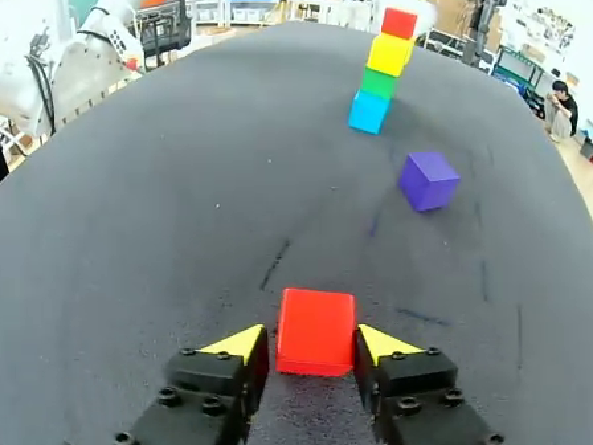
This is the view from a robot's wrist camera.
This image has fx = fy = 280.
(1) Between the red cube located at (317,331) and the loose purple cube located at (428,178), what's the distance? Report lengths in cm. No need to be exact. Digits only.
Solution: 13
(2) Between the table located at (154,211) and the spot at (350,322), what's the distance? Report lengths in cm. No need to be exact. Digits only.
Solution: 15
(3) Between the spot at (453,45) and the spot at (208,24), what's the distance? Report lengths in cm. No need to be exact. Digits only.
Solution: 400
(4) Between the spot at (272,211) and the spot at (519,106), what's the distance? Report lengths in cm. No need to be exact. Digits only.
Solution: 60
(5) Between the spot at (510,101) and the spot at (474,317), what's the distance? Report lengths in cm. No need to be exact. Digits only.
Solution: 56
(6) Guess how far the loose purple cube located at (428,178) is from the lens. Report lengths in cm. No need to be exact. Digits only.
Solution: 17
